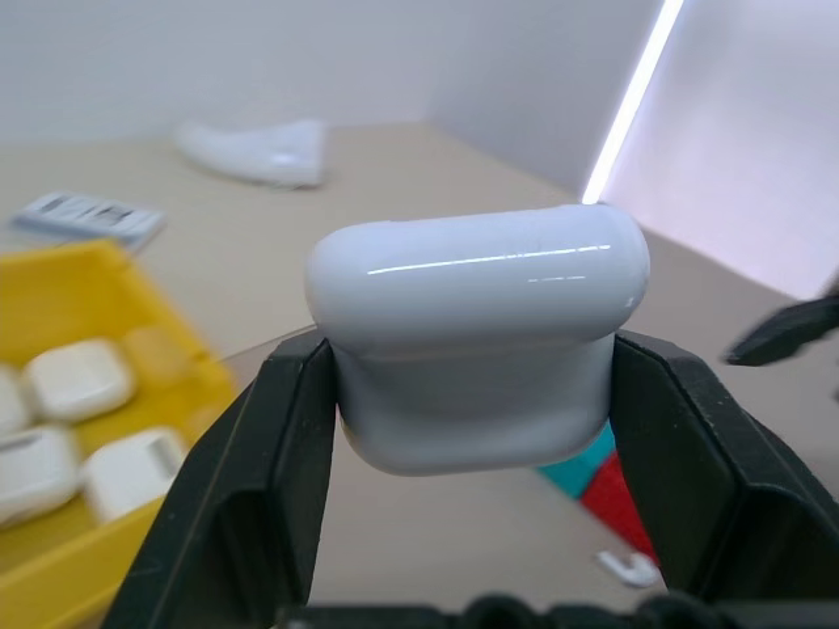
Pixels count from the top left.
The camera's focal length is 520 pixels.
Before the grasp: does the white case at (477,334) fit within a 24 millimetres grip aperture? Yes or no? no
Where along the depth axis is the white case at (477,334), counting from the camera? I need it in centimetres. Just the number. 7.7
